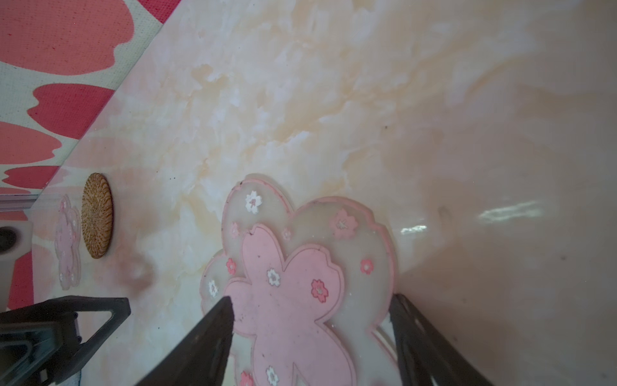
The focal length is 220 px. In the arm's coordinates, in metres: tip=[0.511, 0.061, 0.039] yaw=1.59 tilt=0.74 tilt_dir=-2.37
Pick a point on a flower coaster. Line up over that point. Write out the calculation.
Flower coaster: at (300, 284)
Where the gripper would land: (332, 288)
Offset right in the image: about -0.021 m
Offset up in the image: about -0.003 m
Image right, in the arm's axes = (cos(yaw), sin(yaw)) = (cos(1.59), sin(1.59)) = (-0.019, 1.000)
Image up, in the arm's axes = (-sin(yaw), cos(yaw)) = (-1.000, -0.019)
Move = offset right * image right + offset up * image up = -0.021 * (-0.019, 1.000) + (-0.003) * (-1.000, -0.019) = (0.003, -0.021) m
Target = tip + move = (0.511, 0.061) + (0.003, -0.021) = (0.514, 0.040) m
Distance to move = sqrt(0.003^2 + (-0.021)^2) = 0.021 m
Already lined up (within 0.02 m)? 0.021 >= 0.02, so no
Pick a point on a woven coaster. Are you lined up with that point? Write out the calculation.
Woven coaster: at (97, 215)
Where the gripper would land: (332, 288)
Offset right in the image: about -0.345 m
Offset up in the image: about 0.022 m
Image right, in the arm's axes = (cos(yaw), sin(yaw)) = (cos(1.59), sin(1.59)) = (-0.019, 1.000)
Image up, in the arm's axes = (-sin(yaw), cos(yaw)) = (-1.000, -0.019)
Move = offset right * image right + offset up * image up = -0.345 * (-0.019, 1.000) + 0.022 * (-1.000, -0.019) = (-0.015, -0.345) m
Target = tip + move = (0.511, 0.061) + (-0.015, -0.345) = (0.496, -0.284) m
Distance to move = sqrt((-0.015)^2 + (-0.345)^2) = 0.345 m
Lined up (within 0.02 m)? 0.345 >= 0.02, so no
